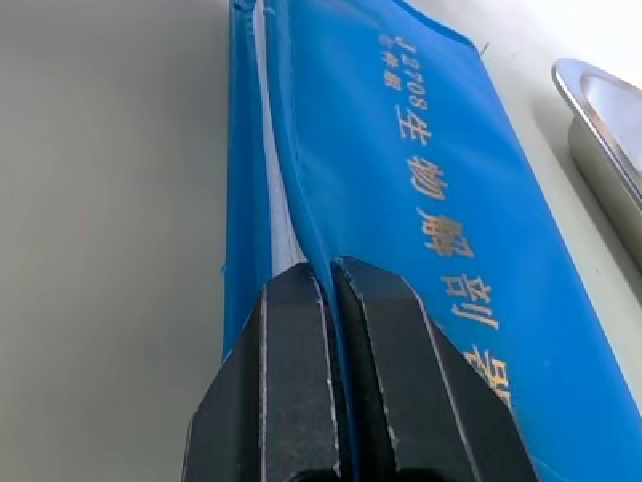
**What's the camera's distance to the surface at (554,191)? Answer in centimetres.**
approx. 21.6 cm

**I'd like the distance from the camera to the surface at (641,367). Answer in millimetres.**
approx. 169 mm

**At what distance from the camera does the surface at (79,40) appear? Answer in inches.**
approx. 5.4 in

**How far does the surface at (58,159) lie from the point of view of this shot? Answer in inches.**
approx. 4.4 in

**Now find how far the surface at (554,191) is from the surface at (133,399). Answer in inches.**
approx. 6.7 in

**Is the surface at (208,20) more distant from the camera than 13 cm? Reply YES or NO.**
YES

